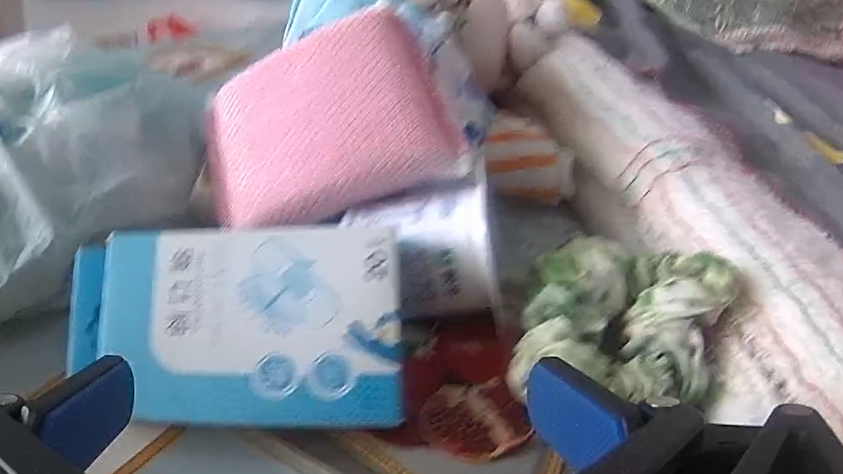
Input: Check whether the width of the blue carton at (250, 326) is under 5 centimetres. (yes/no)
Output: No
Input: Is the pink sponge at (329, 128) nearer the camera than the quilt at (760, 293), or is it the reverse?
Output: It looks like the quilt is nearer.
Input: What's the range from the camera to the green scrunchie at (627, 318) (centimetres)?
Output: Close to 22.1 centimetres.
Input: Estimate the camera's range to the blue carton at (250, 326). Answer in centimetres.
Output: Its depth is about 22.4 centimetres.
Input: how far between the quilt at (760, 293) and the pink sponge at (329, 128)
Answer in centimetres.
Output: My estimate is 19.4 centimetres.
